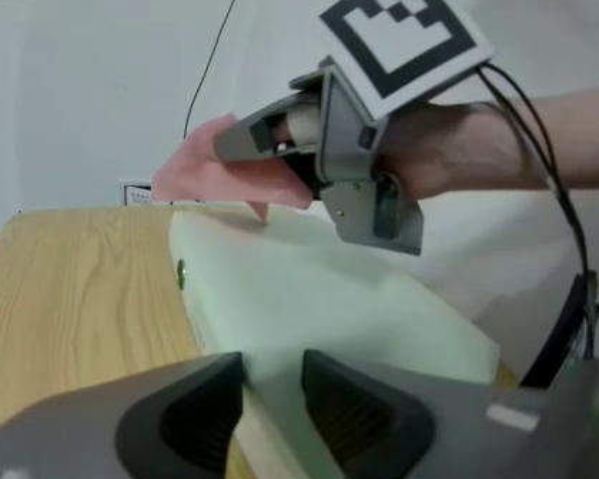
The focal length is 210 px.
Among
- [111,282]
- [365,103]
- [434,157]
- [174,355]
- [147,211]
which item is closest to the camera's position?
[365,103]

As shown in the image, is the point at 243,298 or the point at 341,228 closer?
the point at 243,298

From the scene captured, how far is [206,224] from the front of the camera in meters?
0.195

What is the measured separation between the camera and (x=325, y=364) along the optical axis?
0.085 m

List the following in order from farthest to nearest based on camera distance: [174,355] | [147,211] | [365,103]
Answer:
[147,211] > [174,355] > [365,103]

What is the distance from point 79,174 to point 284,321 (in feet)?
2.507

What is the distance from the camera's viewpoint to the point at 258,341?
110mm

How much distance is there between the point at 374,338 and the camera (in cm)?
12.9

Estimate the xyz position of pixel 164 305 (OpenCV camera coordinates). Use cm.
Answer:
(-13.1, 6.6, 18.0)

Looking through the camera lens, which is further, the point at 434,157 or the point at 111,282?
the point at 111,282

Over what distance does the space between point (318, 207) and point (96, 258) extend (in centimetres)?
44.8

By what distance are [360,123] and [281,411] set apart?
146mm

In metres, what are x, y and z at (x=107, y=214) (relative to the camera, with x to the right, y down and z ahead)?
(-0.319, -0.045, 0.277)

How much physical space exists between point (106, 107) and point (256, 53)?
19.60 inches

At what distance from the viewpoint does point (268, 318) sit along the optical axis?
12.2 centimetres

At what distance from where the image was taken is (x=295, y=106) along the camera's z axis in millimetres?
117

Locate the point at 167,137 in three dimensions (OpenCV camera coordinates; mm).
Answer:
(-409, -332, 571)

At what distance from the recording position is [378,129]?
95 millimetres

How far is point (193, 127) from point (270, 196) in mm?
617

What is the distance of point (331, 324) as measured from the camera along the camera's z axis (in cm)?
12.9

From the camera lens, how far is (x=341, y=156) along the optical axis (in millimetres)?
110

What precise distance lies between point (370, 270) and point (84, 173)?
0.786 meters

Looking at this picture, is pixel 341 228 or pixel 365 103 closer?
pixel 365 103
